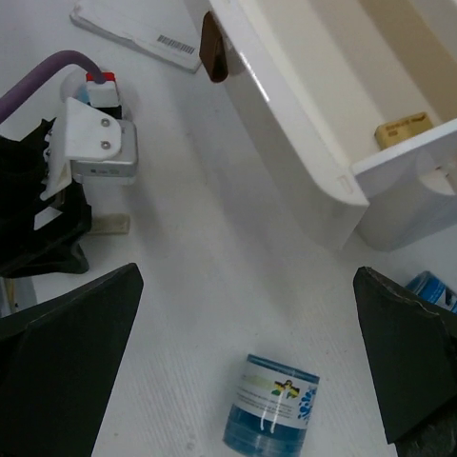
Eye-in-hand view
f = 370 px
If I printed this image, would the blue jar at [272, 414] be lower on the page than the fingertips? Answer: yes
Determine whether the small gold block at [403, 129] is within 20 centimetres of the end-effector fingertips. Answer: yes
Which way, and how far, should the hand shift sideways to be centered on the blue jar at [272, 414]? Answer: right by 1.4 centimetres
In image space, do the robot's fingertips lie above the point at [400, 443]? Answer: yes
